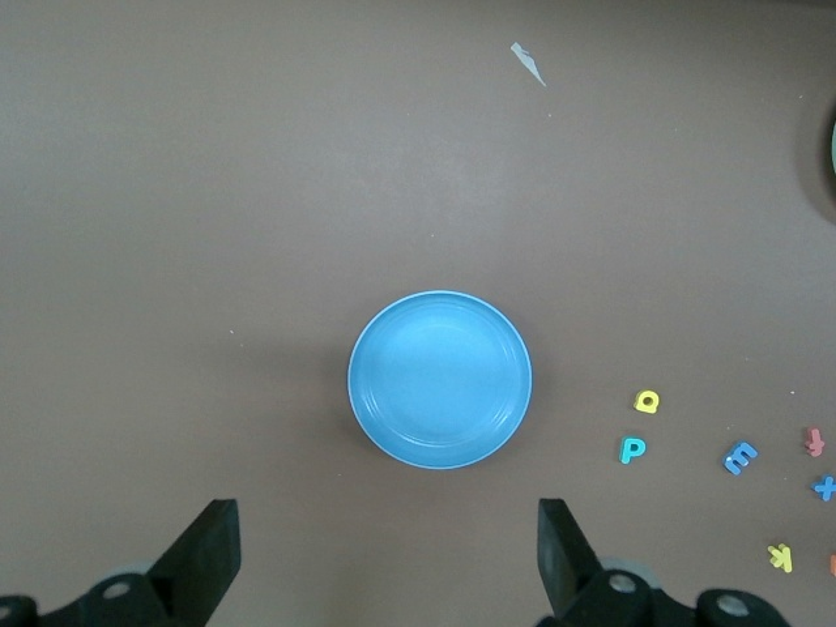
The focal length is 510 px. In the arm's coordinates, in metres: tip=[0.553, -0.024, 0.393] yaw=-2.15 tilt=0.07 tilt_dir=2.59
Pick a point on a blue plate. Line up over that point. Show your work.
Blue plate: pixel (442, 379)
Where the gripper would land: (412, 320)
Offset right in the picture ≈ 0.032 m
Offset up in the picture ≈ -0.067 m
Picture right, in the arm's axes = (cos(yaw), sin(yaw)) = (cos(-2.15), sin(-2.15)) = (-0.547, -0.837)
Picture up, in the arm's axes = (-sin(yaw), cos(yaw)) = (0.837, -0.547)
Move = offset right × picture right + offset up × picture up = 0.032 × (-0.547, -0.837) + (-0.067) × (0.837, -0.547) = (-0.074, 0.010) m
Goal = tip + move = (0.553, -0.024) + (-0.074, 0.010) = (0.479, -0.014) m
Length of the move = √((-0.074)² + 0.010²) = 0.075 m
Lined up before moving (within 0.02 m)? 0.075 ≥ 0.02, so no
